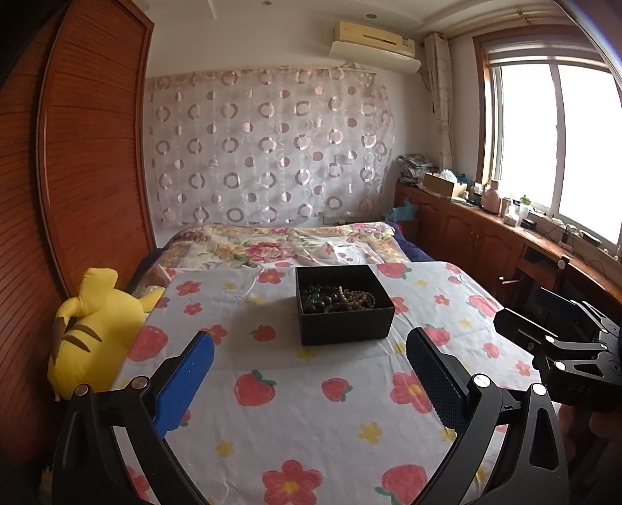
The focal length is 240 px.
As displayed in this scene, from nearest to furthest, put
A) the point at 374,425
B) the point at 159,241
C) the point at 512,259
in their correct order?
the point at 374,425, the point at 512,259, the point at 159,241

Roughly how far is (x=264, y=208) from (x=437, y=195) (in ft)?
4.995

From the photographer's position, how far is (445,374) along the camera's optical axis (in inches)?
2.80

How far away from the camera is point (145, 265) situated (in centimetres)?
98.4

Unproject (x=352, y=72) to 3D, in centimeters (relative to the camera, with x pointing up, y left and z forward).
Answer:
(178.3, -39.1, 166.3)

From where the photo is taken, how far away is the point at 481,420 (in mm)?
43

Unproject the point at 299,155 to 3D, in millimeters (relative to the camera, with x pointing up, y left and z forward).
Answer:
(972, 95, 1977)

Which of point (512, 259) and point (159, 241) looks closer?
point (512, 259)

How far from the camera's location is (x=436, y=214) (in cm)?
172.3

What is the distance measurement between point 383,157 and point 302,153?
31.21 inches

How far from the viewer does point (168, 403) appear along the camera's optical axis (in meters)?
0.061

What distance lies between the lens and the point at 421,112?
1.936 m

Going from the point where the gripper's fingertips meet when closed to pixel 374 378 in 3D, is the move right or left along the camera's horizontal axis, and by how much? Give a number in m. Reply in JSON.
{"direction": "right", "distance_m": 0.081}

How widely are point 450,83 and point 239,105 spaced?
197.2 centimetres

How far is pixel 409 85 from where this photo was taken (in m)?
1.787

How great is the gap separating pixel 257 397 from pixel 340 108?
7.380 ft

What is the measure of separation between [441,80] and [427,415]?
251.4 centimetres

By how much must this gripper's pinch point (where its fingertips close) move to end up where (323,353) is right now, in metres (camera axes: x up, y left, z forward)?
(-0.085, -0.017, 0.175)

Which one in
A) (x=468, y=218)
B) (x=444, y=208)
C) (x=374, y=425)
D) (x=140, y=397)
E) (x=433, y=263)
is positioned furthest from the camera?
(x=444, y=208)

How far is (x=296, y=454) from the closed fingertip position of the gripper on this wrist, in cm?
15.9

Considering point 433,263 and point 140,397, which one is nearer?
point 140,397

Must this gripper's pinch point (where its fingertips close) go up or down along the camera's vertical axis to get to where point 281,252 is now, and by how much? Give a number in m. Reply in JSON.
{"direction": "up", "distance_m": 0.096}

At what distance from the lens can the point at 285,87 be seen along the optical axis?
1660 mm

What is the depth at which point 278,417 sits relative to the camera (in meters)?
0.218

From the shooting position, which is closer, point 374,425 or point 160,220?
point 374,425

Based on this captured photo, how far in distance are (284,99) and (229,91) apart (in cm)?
49.5

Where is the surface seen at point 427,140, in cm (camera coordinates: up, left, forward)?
(130.6, -123.5, 206.8)
